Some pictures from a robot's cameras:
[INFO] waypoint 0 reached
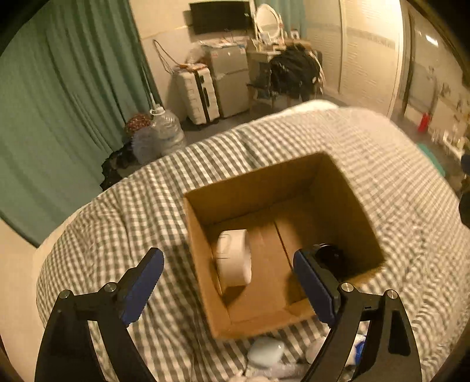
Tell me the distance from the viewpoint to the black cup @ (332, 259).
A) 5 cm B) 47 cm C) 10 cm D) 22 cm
D) 22 cm

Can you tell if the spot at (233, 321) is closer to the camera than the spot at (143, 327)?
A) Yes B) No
B) No

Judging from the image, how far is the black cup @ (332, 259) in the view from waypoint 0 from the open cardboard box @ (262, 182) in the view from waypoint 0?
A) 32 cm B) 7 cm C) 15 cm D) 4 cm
C) 15 cm

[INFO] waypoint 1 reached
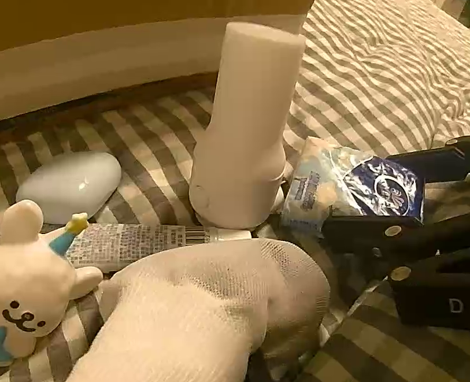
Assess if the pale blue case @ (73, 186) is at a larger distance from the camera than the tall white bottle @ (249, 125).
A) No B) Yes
B) Yes

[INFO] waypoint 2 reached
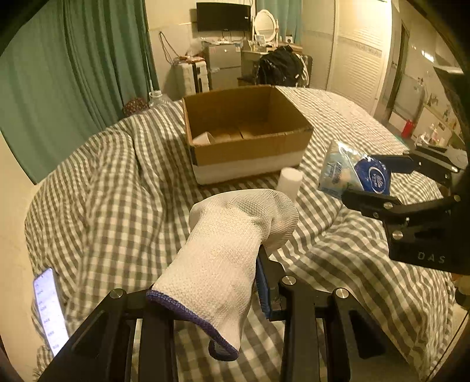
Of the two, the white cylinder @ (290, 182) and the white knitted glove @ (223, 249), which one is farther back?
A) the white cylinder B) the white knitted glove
A) the white cylinder

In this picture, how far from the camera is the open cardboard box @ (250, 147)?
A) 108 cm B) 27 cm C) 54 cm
B) 27 cm

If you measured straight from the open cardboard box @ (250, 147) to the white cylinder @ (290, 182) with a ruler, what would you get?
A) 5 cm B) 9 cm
B) 9 cm

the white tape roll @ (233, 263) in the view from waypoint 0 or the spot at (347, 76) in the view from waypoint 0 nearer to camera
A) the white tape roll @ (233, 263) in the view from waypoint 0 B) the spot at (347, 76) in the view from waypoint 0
A) the white tape roll @ (233, 263) in the view from waypoint 0

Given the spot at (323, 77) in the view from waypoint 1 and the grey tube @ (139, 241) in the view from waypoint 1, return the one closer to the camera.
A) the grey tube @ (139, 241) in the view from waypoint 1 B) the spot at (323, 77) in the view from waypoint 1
A) the grey tube @ (139, 241) in the view from waypoint 1

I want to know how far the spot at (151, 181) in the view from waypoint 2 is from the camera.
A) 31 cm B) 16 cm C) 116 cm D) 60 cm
A) 31 cm

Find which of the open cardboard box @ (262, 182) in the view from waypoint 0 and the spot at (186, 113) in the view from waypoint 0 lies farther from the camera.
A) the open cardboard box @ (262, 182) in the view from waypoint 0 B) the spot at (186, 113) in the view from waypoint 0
B) the spot at (186, 113) in the view from waypoint 0

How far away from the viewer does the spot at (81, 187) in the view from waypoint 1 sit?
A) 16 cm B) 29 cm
A) 16 cm

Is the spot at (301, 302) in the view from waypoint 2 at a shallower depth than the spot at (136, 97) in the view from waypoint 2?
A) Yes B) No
A) Yes

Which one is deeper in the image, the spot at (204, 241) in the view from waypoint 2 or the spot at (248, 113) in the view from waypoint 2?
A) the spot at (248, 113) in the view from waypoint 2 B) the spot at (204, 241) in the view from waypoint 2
A) the spot at (248, 113) in the view from waypoint 2

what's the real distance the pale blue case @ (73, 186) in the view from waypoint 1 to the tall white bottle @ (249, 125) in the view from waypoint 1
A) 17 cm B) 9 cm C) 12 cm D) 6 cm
B) 9 cm

